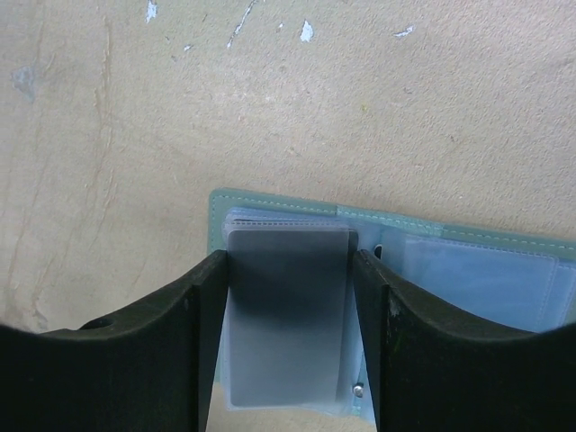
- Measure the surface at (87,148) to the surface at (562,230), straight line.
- Approximately 21.5cm.
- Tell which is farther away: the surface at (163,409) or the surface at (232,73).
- The surface at (232,73).
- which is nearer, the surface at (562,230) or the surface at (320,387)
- The surface at (562,230).
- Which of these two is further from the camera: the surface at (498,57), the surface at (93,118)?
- The surface at (93,118).
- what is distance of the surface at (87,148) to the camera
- Approximately 18.0cm.
